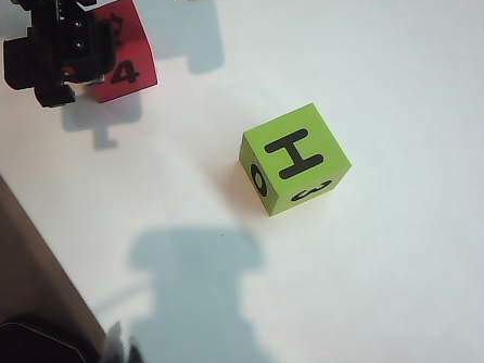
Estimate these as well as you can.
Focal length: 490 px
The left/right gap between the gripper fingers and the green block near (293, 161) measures 8.3 centimetres right.
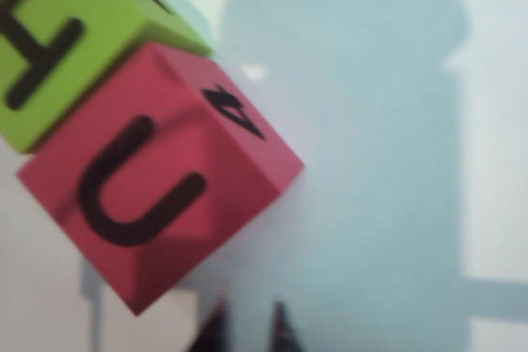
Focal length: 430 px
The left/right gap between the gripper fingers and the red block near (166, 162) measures 2.2 centimetres left.
